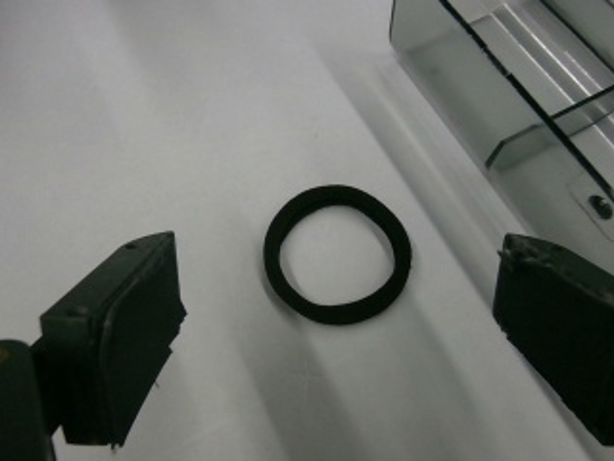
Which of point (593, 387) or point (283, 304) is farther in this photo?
point (283, 304)

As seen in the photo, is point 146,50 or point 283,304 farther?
point 146,50

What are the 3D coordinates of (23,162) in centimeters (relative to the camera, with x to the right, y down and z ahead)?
(-11.1, -2.7, 16.1)

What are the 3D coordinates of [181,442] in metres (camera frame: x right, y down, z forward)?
(-0.038, 0.064, 0.124)

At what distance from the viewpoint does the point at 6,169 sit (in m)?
0.160

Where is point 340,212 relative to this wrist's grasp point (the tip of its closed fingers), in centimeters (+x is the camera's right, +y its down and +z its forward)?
(0.4, -1.3, 3.2)

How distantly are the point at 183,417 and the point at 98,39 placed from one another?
0.522 ft

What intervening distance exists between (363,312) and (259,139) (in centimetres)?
7.4

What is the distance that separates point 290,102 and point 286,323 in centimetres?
8.4

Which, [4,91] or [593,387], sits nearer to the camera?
[593,387]

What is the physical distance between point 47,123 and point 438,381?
17.4cm

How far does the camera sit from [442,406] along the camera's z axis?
122 millimetres

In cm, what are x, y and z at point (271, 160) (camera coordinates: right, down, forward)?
(-1.3, -2.6, 15.3)

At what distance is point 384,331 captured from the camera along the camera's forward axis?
131mm

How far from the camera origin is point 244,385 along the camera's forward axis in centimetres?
12.8

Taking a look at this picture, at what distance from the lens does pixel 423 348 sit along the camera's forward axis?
12.8cm

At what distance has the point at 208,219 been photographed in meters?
0.147

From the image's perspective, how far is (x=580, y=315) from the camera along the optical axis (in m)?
0.068

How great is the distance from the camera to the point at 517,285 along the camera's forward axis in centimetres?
8.1

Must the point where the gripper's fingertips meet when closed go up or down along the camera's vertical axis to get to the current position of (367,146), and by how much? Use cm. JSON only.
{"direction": "up", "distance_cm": 3.7}

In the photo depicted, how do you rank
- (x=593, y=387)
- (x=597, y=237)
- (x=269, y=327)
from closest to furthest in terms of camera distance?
(x=593, y=387) → (x=597, y=237) → (x=269, y=327)

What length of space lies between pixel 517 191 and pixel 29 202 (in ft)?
0.560

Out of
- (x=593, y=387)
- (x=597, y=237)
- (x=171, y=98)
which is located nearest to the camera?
(x=593, y=387)

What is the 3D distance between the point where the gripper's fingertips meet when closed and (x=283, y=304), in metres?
0.033

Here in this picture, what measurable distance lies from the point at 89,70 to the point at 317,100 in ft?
0.323

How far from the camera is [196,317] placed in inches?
5.36

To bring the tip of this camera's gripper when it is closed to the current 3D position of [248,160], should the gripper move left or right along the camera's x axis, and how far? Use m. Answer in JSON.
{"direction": "left", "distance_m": 0.029}
